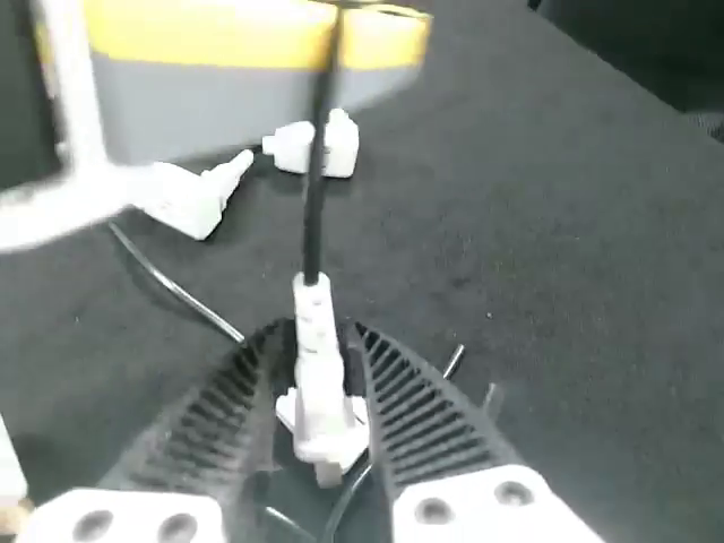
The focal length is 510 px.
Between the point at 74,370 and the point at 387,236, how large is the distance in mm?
174

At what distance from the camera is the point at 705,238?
0.328 metres

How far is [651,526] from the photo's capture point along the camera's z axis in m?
0.229

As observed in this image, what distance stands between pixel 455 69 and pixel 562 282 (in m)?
0.193

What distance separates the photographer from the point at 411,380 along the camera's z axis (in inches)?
4.23

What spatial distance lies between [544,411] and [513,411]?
1.6cm

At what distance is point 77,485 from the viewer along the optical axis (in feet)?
0.698

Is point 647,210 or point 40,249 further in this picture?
point 647,210

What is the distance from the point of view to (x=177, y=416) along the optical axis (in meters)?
0.094

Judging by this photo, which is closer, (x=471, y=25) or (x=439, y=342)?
(x=439, y=342)

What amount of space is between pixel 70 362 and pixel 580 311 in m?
0.264

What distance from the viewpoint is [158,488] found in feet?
0.263

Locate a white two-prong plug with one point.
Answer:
(319, 408)

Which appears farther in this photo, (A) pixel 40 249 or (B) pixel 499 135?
(B) pixel 499 135

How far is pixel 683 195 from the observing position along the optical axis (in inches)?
13.66

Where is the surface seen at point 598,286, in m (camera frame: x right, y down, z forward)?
(0.132, 0.009, 0.297)

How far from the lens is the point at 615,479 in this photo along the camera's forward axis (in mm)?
238

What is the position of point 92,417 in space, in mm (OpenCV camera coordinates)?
(-125, 65, 229)
